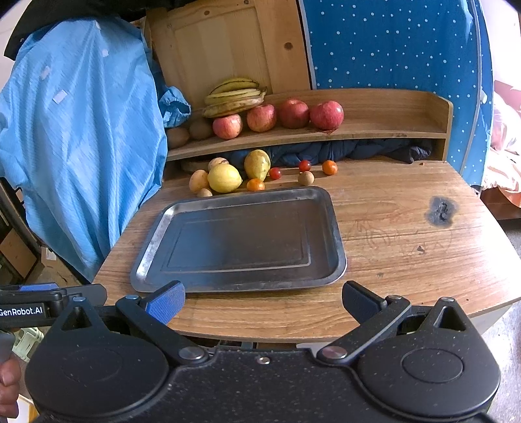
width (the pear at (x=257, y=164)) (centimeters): 5
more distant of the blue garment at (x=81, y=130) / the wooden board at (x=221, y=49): wooden board
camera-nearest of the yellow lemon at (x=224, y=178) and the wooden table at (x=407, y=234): wooden table
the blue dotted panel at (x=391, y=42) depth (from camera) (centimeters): 37
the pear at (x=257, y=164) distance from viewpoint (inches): 18
